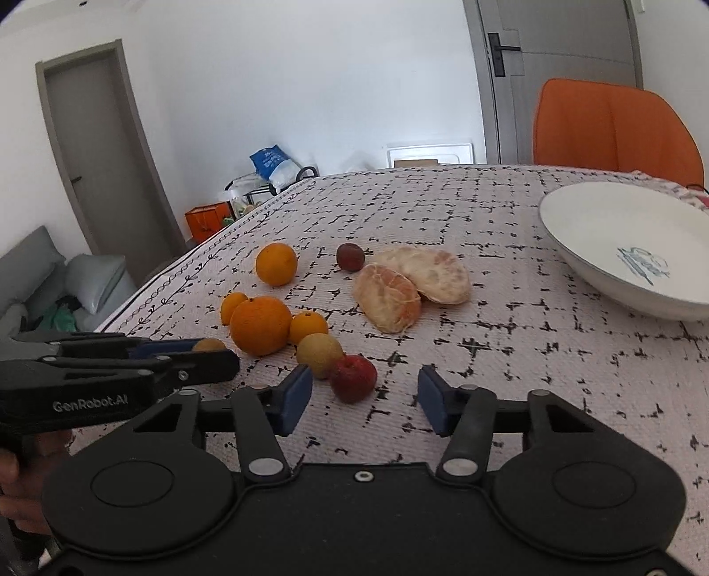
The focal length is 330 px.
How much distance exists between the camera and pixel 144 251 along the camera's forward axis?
7.322ft

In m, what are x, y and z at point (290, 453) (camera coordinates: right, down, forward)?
(-0.036, 0.079, 0.146)

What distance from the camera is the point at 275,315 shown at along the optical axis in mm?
205

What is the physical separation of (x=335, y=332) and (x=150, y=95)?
2840 millimetres

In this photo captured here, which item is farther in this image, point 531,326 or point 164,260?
point 164,260

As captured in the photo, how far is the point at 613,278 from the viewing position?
147 mm

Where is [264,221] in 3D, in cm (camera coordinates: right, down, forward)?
(-13.9, -10.0, 44.4)

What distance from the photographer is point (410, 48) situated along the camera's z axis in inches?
51.91

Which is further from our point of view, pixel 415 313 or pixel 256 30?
pixel 256 30

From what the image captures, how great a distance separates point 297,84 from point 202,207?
49.75 inches

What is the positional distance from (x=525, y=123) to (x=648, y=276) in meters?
1.51

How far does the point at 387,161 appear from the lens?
1742mm

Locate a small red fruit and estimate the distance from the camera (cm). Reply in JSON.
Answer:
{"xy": [353, 377], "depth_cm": 16.2}

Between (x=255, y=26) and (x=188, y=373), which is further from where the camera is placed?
(x=255, y=26)

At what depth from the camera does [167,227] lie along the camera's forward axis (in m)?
2.38

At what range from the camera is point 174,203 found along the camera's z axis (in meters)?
2.36

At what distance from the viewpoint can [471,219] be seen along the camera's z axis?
1.010ft

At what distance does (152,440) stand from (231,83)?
2.34 meters
